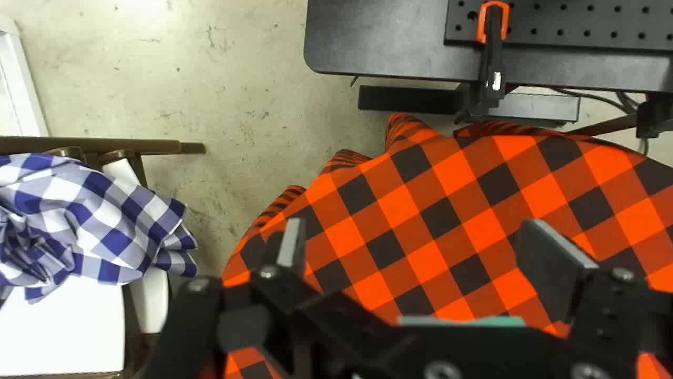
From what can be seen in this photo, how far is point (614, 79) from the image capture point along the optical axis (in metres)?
0.468

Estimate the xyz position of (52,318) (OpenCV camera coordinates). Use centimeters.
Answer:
(-59.5, 26.7, 80.6)

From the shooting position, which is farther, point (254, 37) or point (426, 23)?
point (254, 37)

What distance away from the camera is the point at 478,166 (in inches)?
18.94

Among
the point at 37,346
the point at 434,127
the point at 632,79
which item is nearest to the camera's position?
the point at 632,79

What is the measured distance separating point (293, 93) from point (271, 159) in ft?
0.782

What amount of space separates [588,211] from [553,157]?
0.077 meters

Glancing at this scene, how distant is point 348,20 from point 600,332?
0.499 m

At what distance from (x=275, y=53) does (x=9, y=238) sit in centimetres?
90.6

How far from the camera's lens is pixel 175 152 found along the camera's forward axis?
1227 mm

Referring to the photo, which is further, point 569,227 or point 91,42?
point 91,42

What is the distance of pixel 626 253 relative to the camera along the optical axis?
45.8 cm

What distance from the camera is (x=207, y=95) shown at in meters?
1.371

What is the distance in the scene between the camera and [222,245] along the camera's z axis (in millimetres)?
1409

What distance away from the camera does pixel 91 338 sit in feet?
2.586

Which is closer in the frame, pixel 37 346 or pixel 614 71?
pixel 614 71

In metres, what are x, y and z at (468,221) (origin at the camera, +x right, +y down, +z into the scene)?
(0.165, 0.038, 0.488)

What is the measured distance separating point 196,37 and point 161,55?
0.483 feet

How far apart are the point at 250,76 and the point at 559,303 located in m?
1.338

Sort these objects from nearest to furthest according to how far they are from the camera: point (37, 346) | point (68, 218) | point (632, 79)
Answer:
point (632, 79)
point (68, 218)
point (37, 346)

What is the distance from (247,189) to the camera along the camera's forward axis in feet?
4.517

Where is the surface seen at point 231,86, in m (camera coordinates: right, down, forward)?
(-0.374, -0.366, 1.353)

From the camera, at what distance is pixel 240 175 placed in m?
1.375
